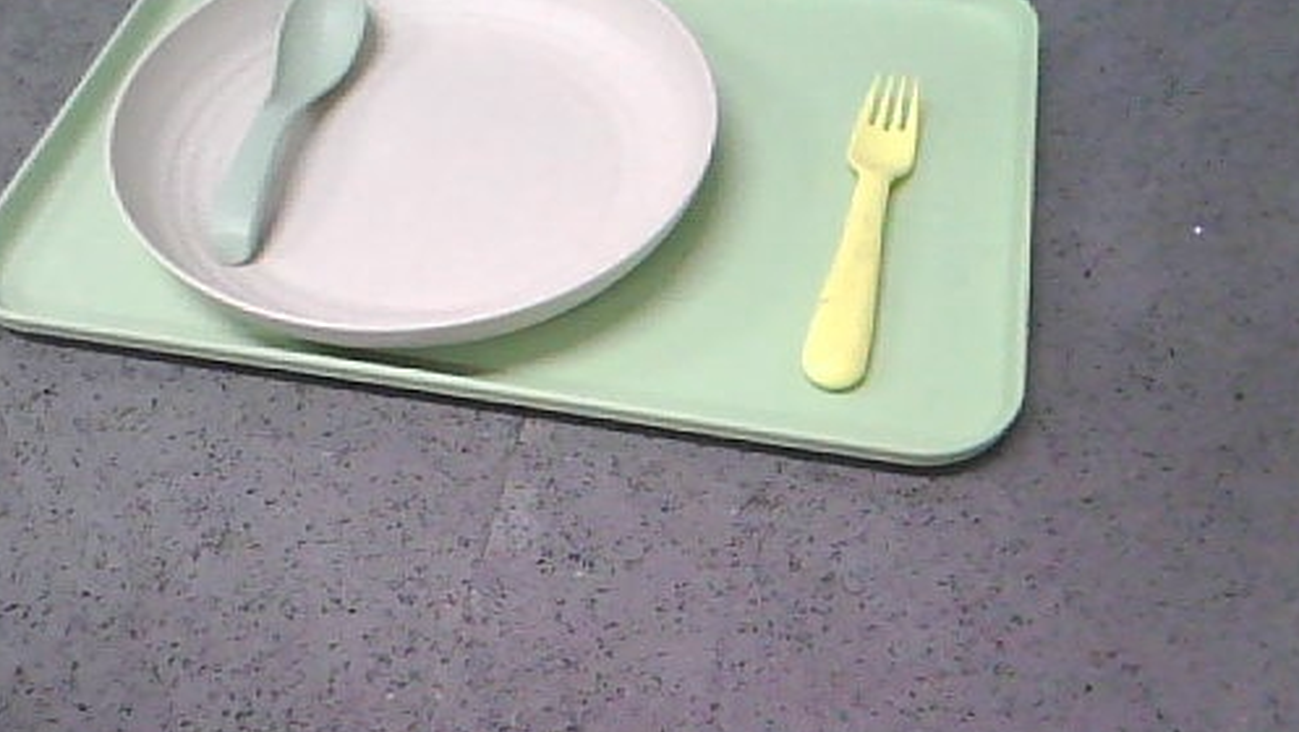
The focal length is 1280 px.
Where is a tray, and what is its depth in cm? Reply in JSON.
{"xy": [691, 346], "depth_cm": 45.2}
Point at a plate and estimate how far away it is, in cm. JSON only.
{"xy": [510, 145], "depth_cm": 51.2}
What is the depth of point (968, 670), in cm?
37.9
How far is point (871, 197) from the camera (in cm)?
48.7
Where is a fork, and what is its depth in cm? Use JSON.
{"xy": [889, 118], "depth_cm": 51.7}
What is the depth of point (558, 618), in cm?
39.3
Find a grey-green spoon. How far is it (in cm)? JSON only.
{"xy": [325, 19], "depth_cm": 53.3}
